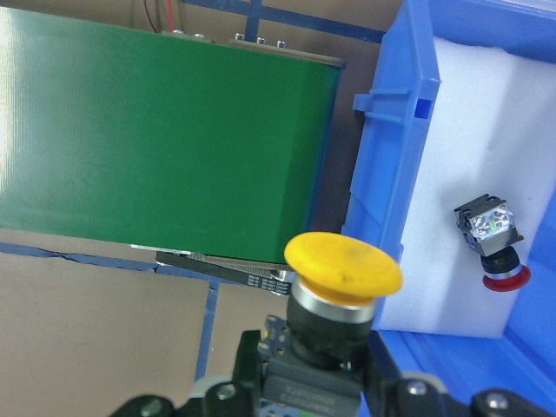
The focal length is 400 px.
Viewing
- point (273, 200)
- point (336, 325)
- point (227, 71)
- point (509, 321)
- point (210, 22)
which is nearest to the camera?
point (336, 325)

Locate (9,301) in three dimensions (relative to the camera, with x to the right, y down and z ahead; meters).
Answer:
(-0.258, 0.089, 0.383)

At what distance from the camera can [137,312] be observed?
0.395 meters

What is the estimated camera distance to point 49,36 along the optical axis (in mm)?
260

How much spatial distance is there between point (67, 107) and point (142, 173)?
6.5 cm

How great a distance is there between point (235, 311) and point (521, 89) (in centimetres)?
32.2

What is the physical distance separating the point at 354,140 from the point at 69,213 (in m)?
0.238

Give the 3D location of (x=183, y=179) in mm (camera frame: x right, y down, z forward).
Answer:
(-69, -21, 290)

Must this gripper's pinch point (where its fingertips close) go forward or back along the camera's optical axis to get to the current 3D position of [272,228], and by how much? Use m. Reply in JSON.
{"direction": "forward", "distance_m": 0.144}

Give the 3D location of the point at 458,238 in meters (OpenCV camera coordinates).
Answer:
(0.160, 0.027, 0.362)

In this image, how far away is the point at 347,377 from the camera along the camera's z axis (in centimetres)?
12.5

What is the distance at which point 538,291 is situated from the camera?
0.359 m

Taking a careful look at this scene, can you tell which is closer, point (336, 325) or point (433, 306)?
point (336, 325)

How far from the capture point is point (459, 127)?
336 millimetres

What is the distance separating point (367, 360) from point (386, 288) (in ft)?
0.087

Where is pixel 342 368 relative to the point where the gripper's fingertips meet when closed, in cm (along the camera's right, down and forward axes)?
(0.9, -0.5, -2.8)

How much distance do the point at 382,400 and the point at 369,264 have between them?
5.5 centimetres

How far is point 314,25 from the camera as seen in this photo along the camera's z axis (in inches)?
13.13

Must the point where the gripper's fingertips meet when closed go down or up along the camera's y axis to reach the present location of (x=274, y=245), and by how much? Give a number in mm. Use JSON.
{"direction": "up", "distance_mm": 30}

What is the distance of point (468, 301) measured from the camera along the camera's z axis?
14.96 inches

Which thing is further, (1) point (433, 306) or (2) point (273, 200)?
(1) point (433, 306)

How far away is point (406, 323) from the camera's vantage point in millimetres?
381

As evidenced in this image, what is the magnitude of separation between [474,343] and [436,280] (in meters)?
0.076

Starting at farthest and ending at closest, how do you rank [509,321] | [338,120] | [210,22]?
[509,321] > [338,120] > [210,22]

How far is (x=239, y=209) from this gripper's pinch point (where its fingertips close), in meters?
0.155

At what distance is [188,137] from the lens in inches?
11.14

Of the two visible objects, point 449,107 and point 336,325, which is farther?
point 449,107
